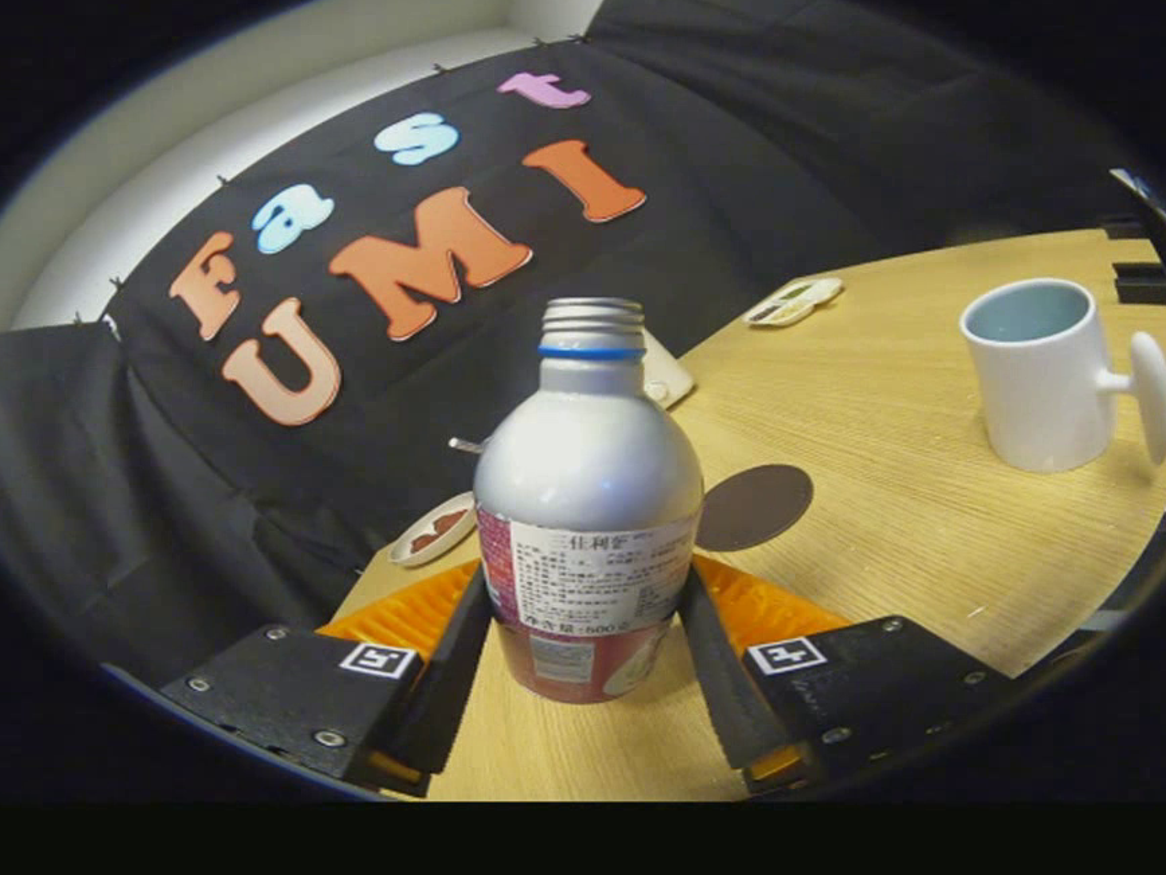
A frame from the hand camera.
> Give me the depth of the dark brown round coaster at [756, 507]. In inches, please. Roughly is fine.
11 inches.
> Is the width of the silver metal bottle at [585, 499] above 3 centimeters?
Yep.
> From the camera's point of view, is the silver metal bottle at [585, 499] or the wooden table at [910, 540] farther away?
The wooden table.
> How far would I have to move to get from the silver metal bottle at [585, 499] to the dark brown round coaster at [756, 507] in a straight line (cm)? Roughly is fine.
22 centimeters.
